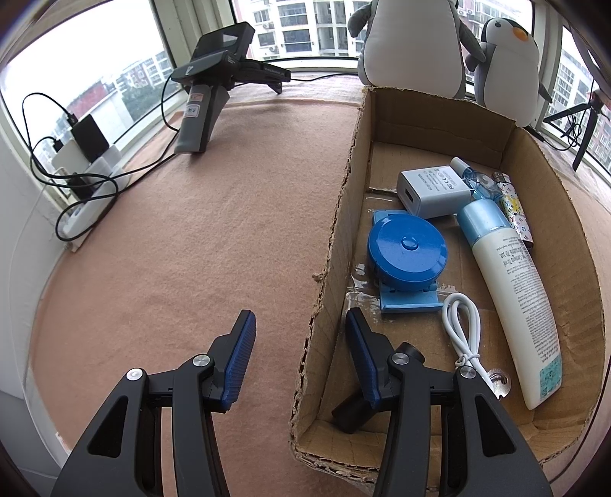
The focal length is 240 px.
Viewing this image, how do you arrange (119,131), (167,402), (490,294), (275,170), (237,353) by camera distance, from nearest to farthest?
(167,402), (237,353), (490,294), (275,170), (119,131)

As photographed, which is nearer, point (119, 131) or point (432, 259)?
point (432, 259)

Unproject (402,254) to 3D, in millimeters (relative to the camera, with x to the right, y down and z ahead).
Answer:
(56, 1, 122)

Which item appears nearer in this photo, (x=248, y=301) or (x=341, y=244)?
(x=341, y=244)

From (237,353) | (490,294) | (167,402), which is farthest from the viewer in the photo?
(490,294)

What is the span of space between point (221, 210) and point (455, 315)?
0.190 meters

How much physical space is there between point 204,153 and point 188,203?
3.48 inches

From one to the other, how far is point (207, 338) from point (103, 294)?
0.133 metres

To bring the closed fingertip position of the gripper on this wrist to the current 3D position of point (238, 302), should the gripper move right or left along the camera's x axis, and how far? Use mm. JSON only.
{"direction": "left", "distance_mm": 41}

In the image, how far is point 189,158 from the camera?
9.88 inches

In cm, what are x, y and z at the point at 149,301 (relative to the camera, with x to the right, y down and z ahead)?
(-12.0, 3.8, 15.4)

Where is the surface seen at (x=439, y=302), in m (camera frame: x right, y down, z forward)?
(0.078, 0.028, 0.115)

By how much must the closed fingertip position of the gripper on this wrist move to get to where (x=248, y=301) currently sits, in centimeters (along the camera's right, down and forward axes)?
(-3.4, -0.4, 1.5)

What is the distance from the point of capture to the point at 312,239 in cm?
16.4

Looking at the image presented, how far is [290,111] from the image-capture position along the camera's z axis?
0.276 metres

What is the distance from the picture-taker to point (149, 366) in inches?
4.99

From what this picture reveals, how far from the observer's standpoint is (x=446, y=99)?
15.2 centimetres

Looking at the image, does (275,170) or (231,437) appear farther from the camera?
(275,170)

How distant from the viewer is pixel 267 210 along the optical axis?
0.184 meters

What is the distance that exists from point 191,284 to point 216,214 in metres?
0.065

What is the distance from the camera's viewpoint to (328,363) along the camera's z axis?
10.6cm

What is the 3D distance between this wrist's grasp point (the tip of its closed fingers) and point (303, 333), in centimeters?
1.2

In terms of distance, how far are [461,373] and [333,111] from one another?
0.306m

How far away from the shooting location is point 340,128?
0.780ft

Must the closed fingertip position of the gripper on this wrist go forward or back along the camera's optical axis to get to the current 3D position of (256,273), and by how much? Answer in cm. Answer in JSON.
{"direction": "forward", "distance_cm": 2.5}

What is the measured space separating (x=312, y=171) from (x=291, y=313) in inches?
5.02

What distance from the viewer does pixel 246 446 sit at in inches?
3.85
